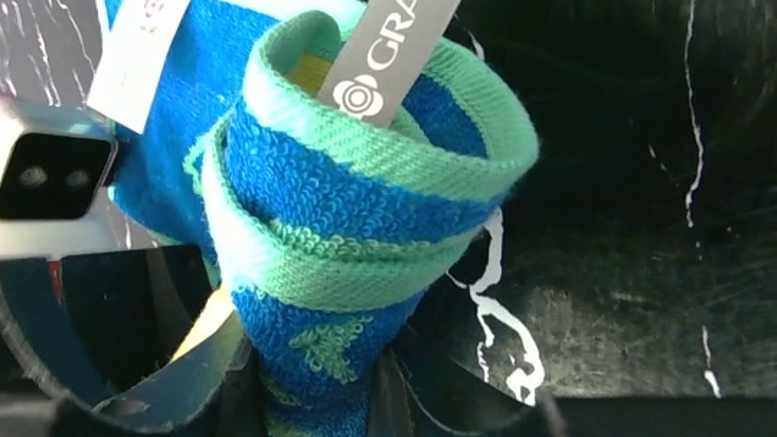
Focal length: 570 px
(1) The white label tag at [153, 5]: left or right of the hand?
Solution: Left.
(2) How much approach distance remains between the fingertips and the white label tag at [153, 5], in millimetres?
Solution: 106 mm.
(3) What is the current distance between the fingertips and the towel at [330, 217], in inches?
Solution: 3.0 in.
